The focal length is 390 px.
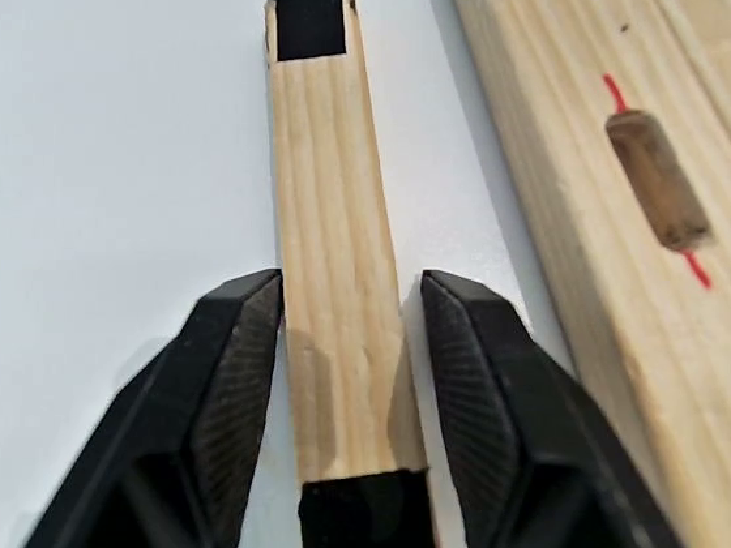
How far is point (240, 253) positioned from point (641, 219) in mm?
100

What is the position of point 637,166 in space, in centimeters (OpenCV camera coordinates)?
(6.3, -2.5, 9.4)

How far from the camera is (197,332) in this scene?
0.222 ft

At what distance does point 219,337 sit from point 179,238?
0.06 metres

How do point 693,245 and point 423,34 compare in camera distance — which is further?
point 423,34

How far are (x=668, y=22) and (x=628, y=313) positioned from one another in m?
0.08

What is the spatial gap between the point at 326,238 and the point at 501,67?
6.6cm

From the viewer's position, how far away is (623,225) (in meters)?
0.09

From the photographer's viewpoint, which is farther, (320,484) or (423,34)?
(423,34)

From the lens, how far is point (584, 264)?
8.7 cm

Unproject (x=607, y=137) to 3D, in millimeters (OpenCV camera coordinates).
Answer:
(57, -32, 95)

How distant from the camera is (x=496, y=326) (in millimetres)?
69

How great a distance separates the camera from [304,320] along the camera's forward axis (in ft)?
0.30

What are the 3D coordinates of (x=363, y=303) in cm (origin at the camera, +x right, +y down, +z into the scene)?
(-0.1, 0.7, 9.3)

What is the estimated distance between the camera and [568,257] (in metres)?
0.09

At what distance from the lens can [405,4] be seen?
0.13 m

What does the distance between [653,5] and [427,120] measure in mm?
64

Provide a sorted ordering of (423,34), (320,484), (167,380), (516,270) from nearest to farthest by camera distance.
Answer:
(167,380) < (320,484) < (516,270) < (423,34)

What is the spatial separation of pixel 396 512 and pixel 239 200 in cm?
9.0

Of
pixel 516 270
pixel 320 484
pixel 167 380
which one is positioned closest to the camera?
pixel 167 380

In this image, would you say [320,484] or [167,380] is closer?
[167,380]

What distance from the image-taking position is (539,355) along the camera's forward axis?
0.06m

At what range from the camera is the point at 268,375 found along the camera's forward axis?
9.0cm
